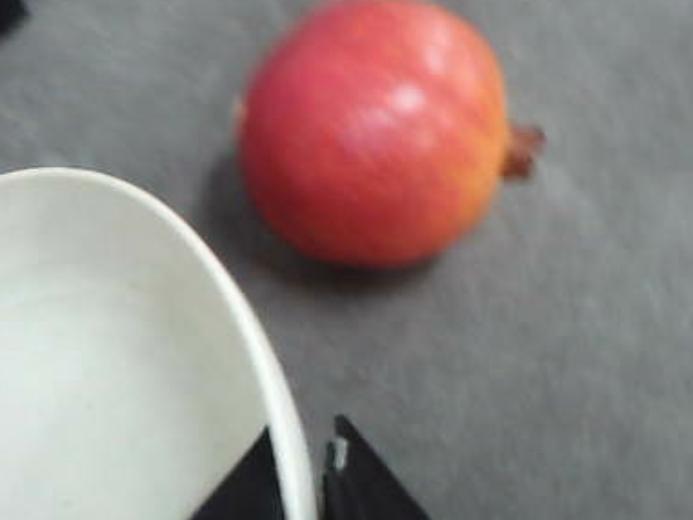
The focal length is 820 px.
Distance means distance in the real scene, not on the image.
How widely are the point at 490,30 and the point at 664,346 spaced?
151 mm

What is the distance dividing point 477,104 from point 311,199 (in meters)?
0.053

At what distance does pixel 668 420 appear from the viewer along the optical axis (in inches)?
9.72

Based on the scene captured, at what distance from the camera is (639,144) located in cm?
30.0

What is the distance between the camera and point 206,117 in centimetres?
32.4

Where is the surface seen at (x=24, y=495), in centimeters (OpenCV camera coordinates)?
(-7.3, 5.3, 18.6)

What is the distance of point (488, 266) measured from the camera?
277 mm

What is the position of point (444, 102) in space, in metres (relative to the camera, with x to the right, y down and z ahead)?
(0.027, -0.043, 0.224)

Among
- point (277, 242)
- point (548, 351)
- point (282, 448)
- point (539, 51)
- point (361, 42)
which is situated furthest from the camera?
point (539, 51)

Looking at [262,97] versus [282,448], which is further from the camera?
[262,97]

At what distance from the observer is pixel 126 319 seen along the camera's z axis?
18.9 centimetres

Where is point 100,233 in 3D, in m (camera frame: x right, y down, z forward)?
(-0.056, -0.006, 0.185)

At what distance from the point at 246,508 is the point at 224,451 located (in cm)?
7.4

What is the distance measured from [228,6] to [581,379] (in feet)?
0.712

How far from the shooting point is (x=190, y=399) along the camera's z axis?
17.7 centimetres

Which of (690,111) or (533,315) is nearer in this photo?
(533,315)

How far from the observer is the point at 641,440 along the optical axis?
0.803 ft

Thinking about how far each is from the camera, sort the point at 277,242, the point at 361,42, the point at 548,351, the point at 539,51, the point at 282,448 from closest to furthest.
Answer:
the point at 282,448, the point at 361,42, the point at 548,351, the point at 277,242, the point at 539,51

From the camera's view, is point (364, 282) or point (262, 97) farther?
point (364, 282)

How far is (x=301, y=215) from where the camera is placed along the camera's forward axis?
0.235 m

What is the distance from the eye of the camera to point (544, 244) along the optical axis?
28.0cm

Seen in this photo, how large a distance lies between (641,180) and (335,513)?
22.6 centimetres

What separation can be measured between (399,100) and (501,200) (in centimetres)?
8.3
